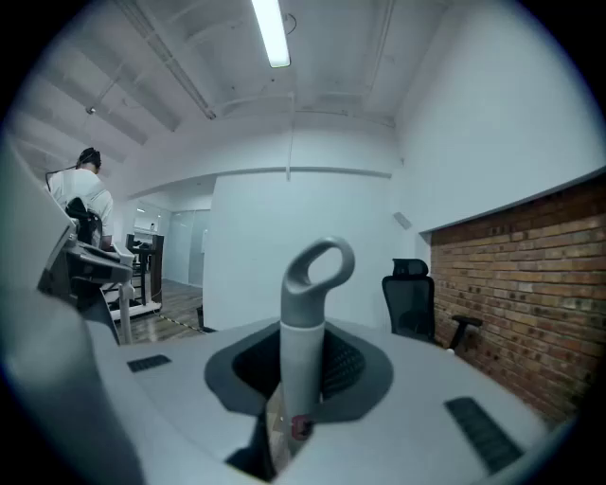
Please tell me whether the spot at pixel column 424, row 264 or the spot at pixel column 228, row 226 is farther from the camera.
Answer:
the spot at pixel column 228, row 226
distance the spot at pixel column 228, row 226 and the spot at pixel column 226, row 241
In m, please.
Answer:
0.18 metres
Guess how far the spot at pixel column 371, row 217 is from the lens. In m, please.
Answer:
1.48 metres
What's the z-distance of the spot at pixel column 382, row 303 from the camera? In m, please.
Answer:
1.36 metres
